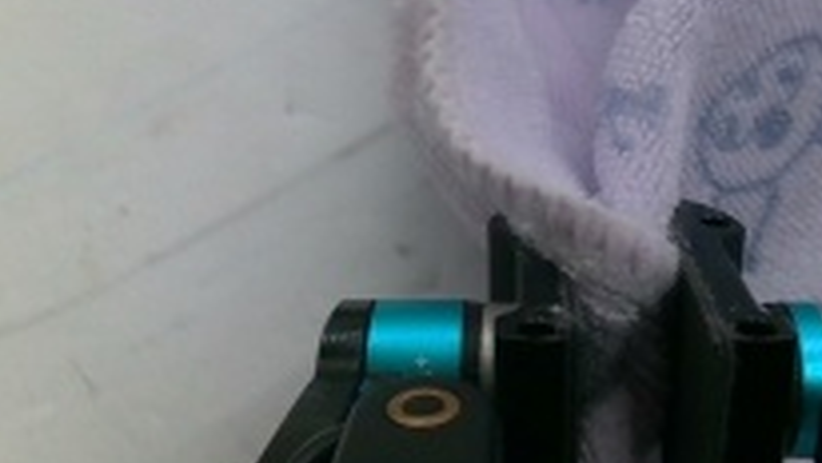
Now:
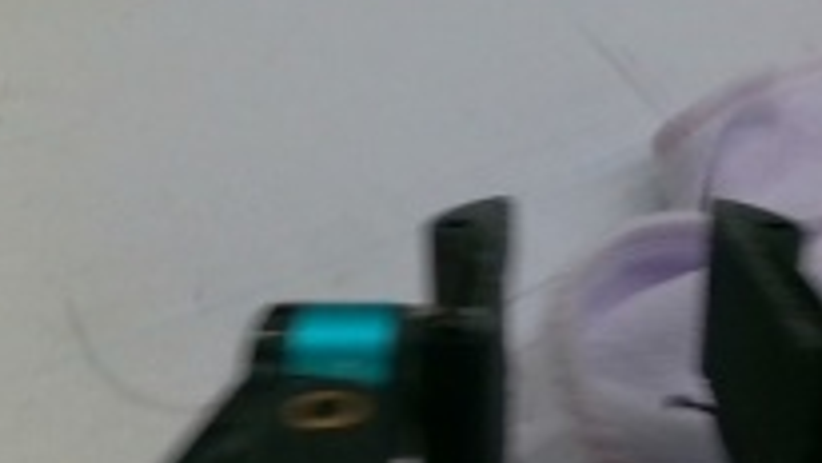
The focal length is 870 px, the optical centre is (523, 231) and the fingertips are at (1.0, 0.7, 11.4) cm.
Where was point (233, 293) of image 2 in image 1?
[6, 170]
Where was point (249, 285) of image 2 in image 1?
[26, 158]
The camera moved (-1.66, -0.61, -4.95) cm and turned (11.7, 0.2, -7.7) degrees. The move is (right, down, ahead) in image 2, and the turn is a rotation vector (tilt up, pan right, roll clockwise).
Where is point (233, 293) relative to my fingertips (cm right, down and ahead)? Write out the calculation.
Match in image 1: (6, 170)
Lens distortion: small
Corrected for the turn = (6, 170) rotated by (-11.7, -0.2, 7.7) degrees = (4, 279)
Disparity in x = 4 - 233 = -229 px
Pixels from centre = 4 - 523 = -519 px
Depth = (focal length × move right - pixels from centre × move ahead) / disparity = (870 × (-1.66) - (-519) × (-4.95)) / (-229) = (-1444.2 - 2569.05) / (-229) = -4013.25 / (-229) = 17.5 cm
Right of the camera = (x - centre x) × depth / focal length = (233 - 523) × 17.5 / 870 = -5.8 cm
Down from the camera = (y - centre y) × depth / focal length = (293 - 231) × 17.5 / 870 = 1.2 cm
From the fingertips = (right, down, depth) - fingertips = (-5.8, 1.2, 17.5) - (1.0, 0.7, 11.4) = (-6.8, 0.5, 6.1) cm
Would the fingertips close on that exact spot? no
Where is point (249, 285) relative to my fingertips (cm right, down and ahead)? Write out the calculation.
Match in image 1: (26, 158)
Lens distortion: small
Corrected for the turn = (26, 158) rotated by (-11.7, -0.2, 7.7) degrees = (26, 269)
Disparity in x = 26 - 249 = -223 px
Pixels from centre = 26 - 523 = -497 px
Depth = (focal length × move right - pixels from centre × move ahead) / disparity = (870 × (-1.66) - (-497) × (-4.95)) / (-223) = (-1444.2 - 2460.15) / (-223) = -3904.35 / (-223) = 17.5 cm
Right of the camera = (x - centre x) × depth / focal length = (249 - 523) × 17.5 / 870 = -5.5 cm
Down from the camera = (y - centre y) × depth / focal length = (285 - 231) × 17.5 / 870 = 1.1 cm
From the fingertips = (right, down, depth) - fingertips = (-5.5, 1.1, 17.5) - (1.0, 0.7, 11.4) = (-6.5, 0.4, 6.1) cm
Would the fingertips close on that exact spot? no
